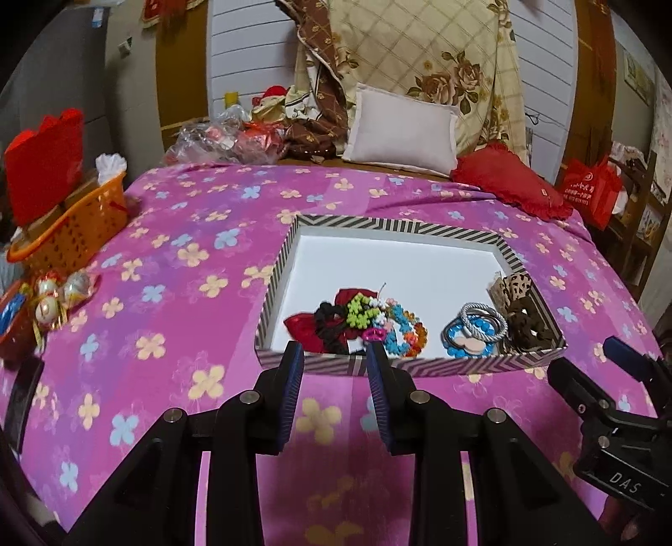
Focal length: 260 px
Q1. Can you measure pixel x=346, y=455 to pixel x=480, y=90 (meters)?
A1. Around 1.13 meters.

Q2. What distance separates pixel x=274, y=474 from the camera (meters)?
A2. Around 0.15 meters.

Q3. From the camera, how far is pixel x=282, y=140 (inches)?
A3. Around 32 inches.

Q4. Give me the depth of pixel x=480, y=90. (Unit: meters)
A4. Around 0.66 meters.

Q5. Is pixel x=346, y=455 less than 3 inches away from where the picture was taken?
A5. No.

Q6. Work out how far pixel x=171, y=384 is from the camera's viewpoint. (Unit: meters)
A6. Around 0.20 meters.

